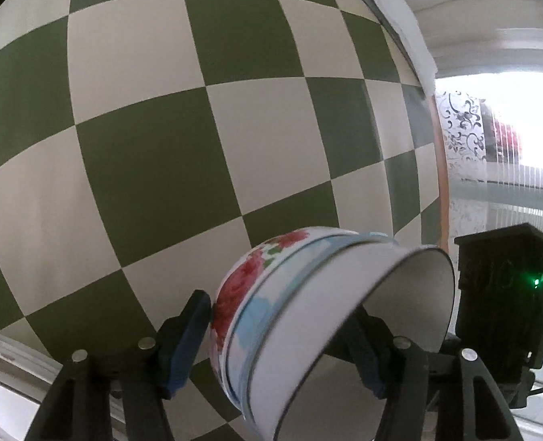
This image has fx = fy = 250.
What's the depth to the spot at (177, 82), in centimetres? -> 11.0 cm
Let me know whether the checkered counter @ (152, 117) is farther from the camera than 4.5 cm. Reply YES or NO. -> YES
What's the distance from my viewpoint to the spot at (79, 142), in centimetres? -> 8.9 cm
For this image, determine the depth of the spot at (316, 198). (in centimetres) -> 16.7 cm
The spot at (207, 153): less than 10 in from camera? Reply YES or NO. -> YES
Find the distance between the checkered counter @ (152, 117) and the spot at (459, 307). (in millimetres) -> 233 mm
